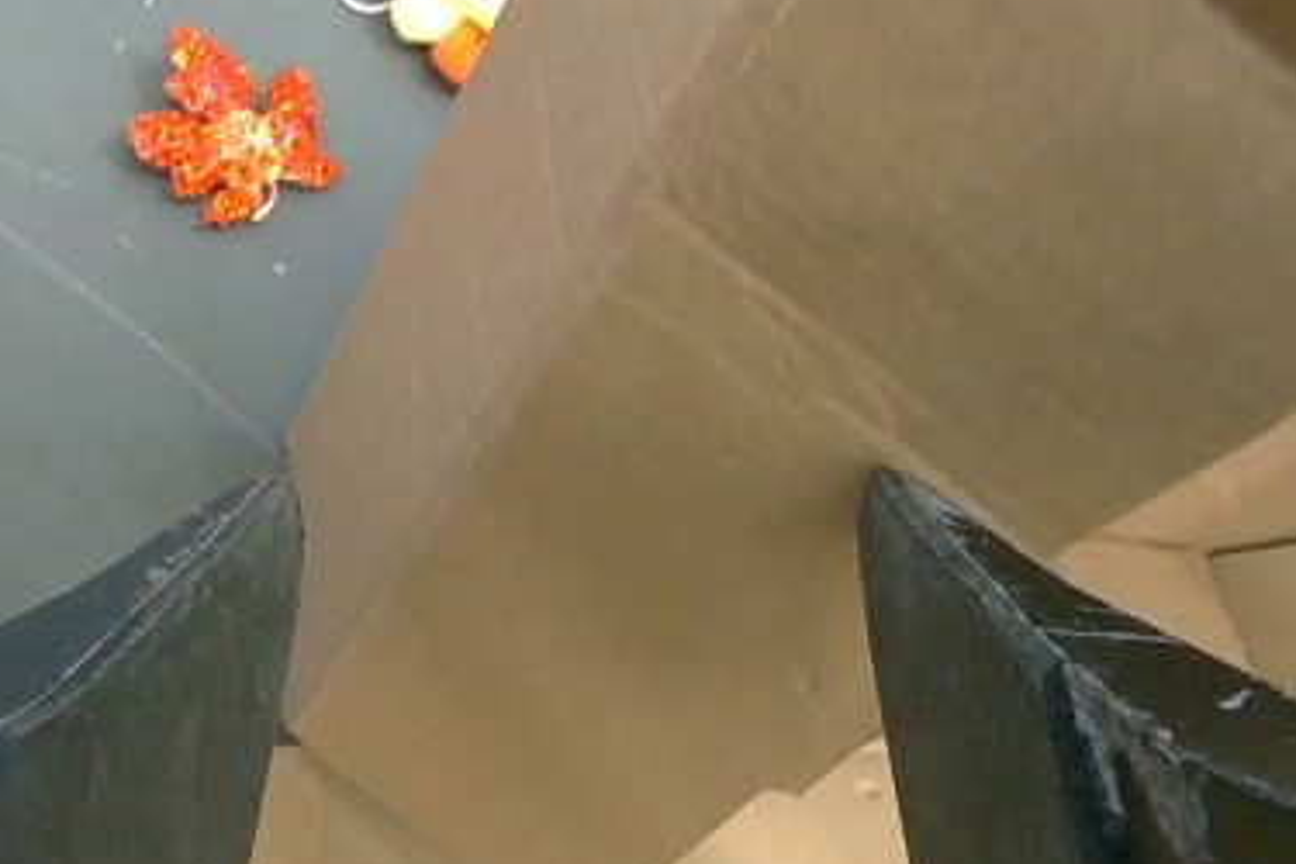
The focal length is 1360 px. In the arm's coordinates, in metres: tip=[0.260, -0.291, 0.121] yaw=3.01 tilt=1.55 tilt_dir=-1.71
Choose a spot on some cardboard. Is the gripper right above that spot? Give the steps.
Cardboard: at (931, 122)
Going straight down, the gripper lands at: (340, 768)
Error right in the image ~ 0.011 m
Error up in the image ~ 0.016 m
Image right, in the arm's axes = (cos(yaw), sin(yaw)) = (cos(3.01), sin(3.01)) = (-0.991, 0.131)
Image up, in the arm's axes = (-sin(yaw), cos(yaw)) = (-0.131, -0.991)
Move = error right * image right + error up * image up = 0.011 * (-0.991, 0.131) + 0.016 * (-0.131, -0.991) = (-0.013, -0.014) m
Target = tip + move = (0.260, -0.291) + (-0.013, -0.014) = (0.247, -0.305) m
Distance to move = sqrt((-0.013)**2 + (-0.014)**2) = 0.019 m
Lined up (within 0.02 m)? 0.019 < 0.02, so yes
